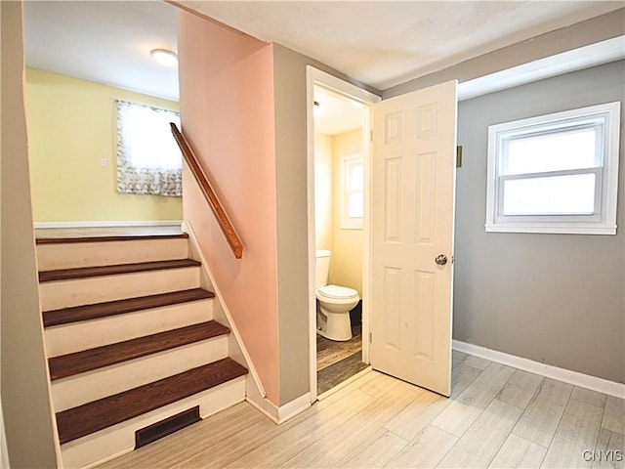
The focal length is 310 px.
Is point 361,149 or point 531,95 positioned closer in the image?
point 531,95

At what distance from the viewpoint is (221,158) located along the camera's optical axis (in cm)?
221

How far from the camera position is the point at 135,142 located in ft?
14.6

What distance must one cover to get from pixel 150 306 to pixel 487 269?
8.33ft

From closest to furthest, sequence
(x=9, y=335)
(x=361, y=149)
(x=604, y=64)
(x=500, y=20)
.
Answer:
(x=9, y=335)
(x=500, y=20)
(x=604, y=64)
(x=361, y=149)

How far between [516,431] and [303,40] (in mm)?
2440

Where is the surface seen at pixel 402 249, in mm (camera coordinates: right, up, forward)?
(643, -108, 2227)

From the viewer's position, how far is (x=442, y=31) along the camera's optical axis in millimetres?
1670

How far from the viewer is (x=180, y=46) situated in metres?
2.68

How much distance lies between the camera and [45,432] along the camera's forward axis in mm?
1143

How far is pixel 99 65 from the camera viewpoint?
367 cm

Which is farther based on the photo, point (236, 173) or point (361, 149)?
point (361, 149)

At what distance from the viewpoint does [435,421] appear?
5.94 feet

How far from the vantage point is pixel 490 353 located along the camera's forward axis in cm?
257

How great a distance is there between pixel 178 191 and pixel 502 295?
175 inches

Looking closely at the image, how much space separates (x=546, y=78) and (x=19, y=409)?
3.36m

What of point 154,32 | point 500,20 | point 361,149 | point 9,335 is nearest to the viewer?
point 9,335

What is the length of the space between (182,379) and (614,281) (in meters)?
2.79

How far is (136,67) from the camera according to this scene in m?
3.72

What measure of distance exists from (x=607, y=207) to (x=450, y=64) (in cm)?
137

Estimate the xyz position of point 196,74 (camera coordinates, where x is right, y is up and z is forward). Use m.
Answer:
(-0.91, 1.25, 2.45)

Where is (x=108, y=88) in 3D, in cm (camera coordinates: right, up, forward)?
(-278, 199, 427)

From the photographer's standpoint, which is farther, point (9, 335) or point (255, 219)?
point (255, 219)
